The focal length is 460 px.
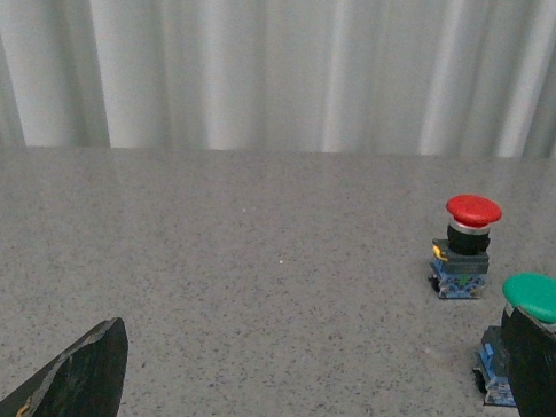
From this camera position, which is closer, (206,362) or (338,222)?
(206,362)

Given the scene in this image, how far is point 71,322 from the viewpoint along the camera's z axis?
325mm

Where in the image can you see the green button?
[539,314]

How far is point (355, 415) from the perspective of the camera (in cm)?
26.0

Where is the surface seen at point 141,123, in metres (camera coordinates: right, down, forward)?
(-0.197, -0.123, 0.662)

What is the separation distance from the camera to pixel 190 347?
0.305 metres

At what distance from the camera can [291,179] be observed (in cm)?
57.5

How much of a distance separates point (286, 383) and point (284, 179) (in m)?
0.329

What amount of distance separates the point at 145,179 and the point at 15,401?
0.517 metres

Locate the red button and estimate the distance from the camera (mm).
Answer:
(469, 244), 339 mm

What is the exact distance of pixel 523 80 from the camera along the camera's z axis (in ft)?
2.045

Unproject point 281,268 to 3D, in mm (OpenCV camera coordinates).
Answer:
(3, 52, 394)

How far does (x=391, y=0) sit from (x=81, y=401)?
2.055 ft

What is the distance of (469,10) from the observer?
579 mm

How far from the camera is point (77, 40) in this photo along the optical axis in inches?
25.06

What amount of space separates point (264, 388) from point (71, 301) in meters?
0.172

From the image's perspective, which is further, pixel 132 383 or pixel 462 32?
pixel 462 32

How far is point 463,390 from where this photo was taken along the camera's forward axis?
0.918ft

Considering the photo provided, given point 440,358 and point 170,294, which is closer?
point 440,358
